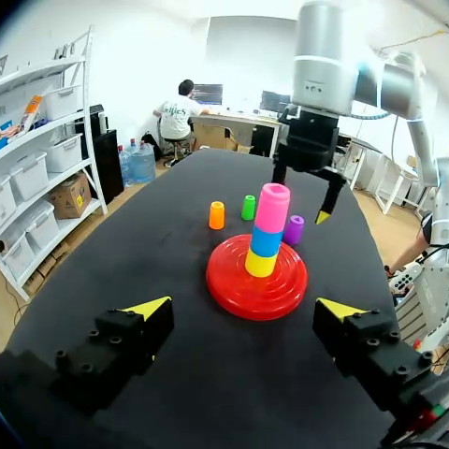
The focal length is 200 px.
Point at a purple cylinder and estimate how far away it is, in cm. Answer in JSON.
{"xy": [293, 233], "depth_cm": 39.6}
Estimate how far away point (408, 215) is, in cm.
233.0
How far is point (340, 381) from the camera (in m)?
0.188
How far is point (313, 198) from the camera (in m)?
0.603
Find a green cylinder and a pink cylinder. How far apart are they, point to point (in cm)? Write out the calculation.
Green cylinder: at (249, 200), depth ≈ 43.9 cm
Pink cylinder: at (274, 200), depth ≈ 22.8 cm
Gap in the image plane ≈ 3.8 cm
Depth gap = 43.9 − 22.8 = 21.1 cm
Total distance = √(gap in the image plane² + depth gap²) = √(3.8² + 21.1²) = 21.4 cm
